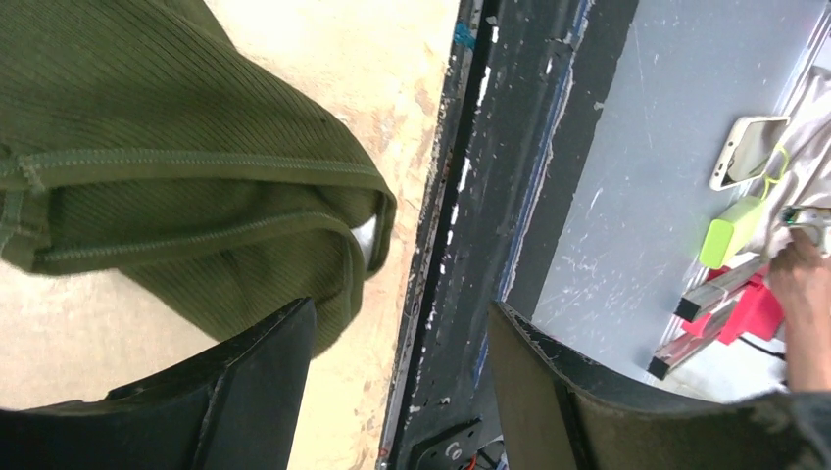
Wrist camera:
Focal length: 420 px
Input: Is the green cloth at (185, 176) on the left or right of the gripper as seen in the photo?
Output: Left, judging by the image.
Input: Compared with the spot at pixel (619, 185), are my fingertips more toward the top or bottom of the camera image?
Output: The fingertips are nearer the bottom of the camera image than the spot at pixel (619, 185).
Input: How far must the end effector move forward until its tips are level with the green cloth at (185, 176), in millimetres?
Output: Still 13 mm.
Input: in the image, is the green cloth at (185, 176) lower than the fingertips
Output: No.
